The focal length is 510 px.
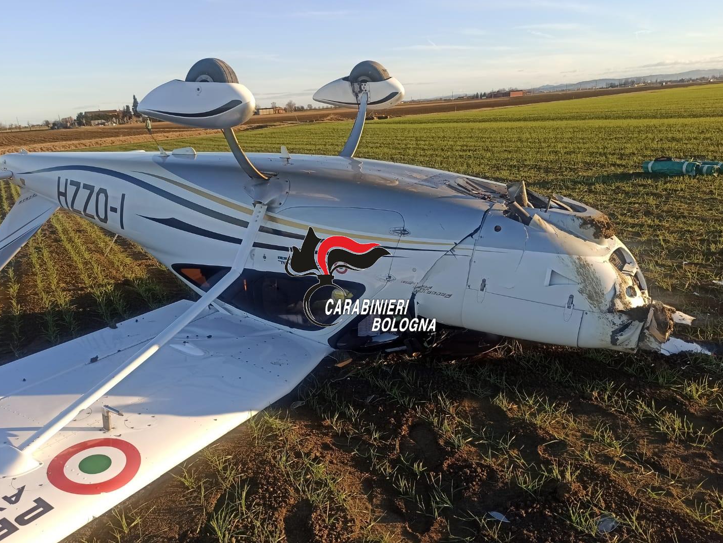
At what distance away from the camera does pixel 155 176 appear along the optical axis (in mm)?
6678

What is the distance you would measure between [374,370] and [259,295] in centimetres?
158

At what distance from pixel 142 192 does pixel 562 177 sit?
15.0 meters

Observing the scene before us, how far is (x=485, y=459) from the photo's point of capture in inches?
170

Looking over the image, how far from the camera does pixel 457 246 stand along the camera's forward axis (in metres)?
4.82

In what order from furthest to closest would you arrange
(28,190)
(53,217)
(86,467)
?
1. (53,217)
2. (28,190)
3. (86,467)

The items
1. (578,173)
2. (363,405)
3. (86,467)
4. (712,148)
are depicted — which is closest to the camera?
(86,467)

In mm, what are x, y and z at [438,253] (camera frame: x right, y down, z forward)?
(739, -169, 4880)

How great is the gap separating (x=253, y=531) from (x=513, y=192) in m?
3.84

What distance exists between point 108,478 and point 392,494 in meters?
2.12

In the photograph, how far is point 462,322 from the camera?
16.3ft

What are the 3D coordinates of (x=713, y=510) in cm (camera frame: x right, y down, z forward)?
(252, 171, 364)

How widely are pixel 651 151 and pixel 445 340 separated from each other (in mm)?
21695

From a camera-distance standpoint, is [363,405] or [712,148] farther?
[712,148]

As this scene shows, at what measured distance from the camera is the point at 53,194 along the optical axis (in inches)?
314

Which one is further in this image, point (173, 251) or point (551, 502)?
point (173, 251)

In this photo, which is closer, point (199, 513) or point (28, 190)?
point (199, 513)

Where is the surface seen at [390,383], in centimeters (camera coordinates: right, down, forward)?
(31, 123, 558)

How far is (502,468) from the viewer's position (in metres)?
4.22

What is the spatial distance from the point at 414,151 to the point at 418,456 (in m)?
26.3

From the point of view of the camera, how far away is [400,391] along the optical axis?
541 centimetres

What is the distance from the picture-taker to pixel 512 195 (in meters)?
5.16

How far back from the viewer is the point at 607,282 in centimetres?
458
